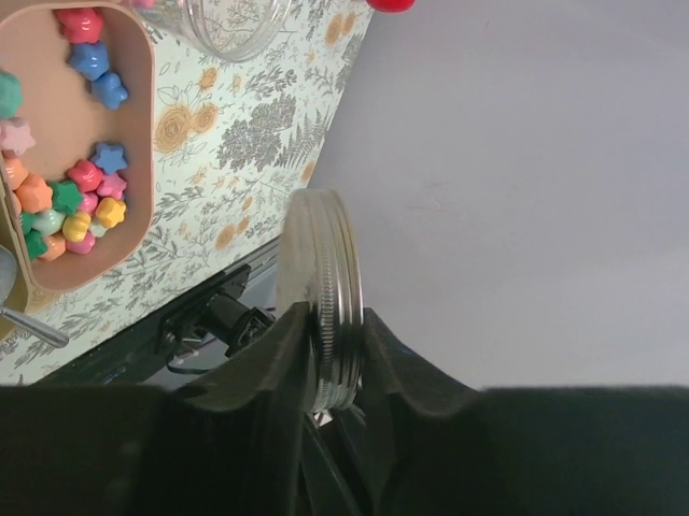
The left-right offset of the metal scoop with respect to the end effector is 19 cm to the left.
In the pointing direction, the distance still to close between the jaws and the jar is 16 cm.
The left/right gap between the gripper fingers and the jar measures 6 cm to the left.
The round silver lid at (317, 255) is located 3 cm from the end effector's fingertips.
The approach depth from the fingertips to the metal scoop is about 6 cm.
